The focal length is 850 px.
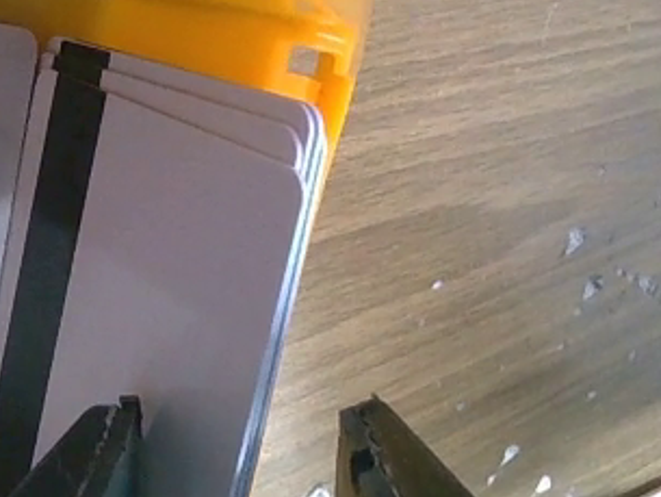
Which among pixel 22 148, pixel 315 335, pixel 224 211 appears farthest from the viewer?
pixel 315 335

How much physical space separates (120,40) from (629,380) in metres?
0.171

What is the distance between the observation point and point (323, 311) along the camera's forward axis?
16.6cm

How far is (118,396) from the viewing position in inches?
3.98

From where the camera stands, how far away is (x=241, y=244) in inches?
3.43

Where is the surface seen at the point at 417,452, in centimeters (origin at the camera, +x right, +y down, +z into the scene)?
(0.8, 1.8, 8.2)

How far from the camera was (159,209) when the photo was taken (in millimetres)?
95

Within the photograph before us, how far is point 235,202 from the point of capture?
88 mm

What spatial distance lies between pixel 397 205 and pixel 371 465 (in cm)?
9.1

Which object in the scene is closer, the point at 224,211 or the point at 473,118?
the point at 224,211

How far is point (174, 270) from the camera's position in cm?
9.4

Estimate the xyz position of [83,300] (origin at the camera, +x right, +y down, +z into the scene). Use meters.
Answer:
(-0.031, 0.007, 0.105)

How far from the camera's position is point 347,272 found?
16.6 centimetres

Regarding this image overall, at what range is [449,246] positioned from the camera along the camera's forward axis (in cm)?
18.0

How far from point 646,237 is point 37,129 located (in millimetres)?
159

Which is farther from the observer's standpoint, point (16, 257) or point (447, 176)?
point (447, 176)

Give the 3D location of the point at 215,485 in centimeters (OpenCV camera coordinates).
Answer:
(-1.2, 2.3, 8.7)

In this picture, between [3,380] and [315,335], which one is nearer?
[3,380]

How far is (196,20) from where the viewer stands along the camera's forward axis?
0.102 m

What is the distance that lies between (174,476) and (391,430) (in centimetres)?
2.4

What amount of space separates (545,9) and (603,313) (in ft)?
0.261

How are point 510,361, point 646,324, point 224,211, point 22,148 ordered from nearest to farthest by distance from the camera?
point 224,211, point 22,148, point 510,361, point 646,324
